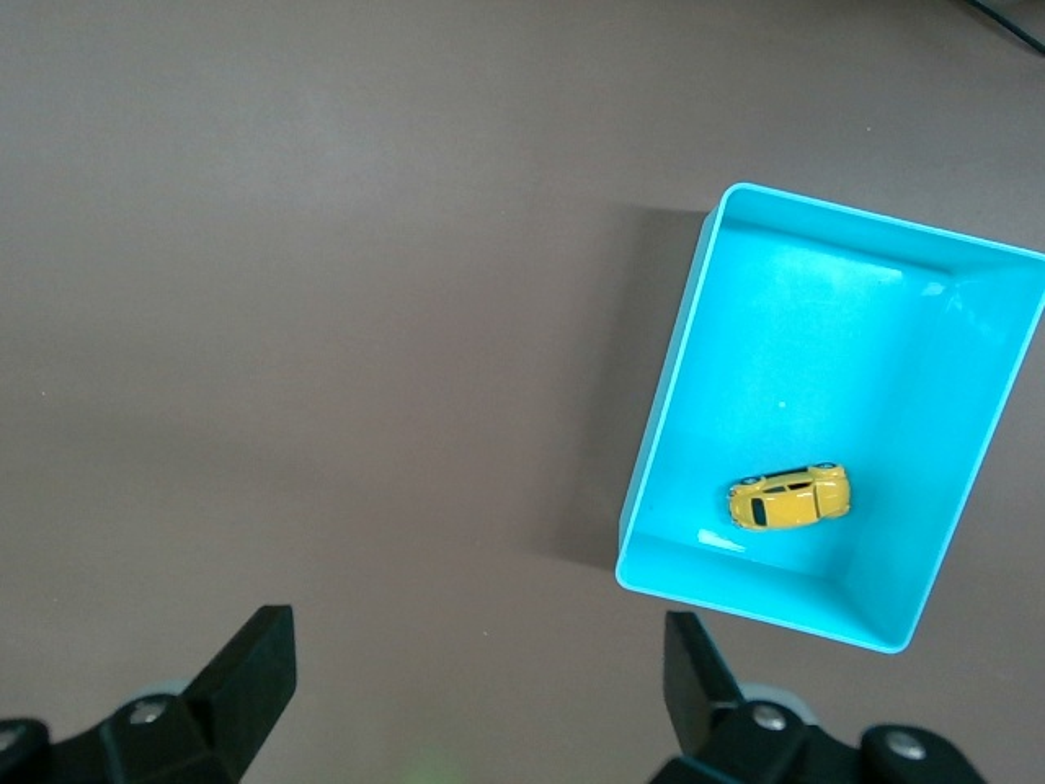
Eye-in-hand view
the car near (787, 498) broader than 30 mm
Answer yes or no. yes
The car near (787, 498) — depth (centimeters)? 54.3 cm
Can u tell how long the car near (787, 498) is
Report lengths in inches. 4.0 in
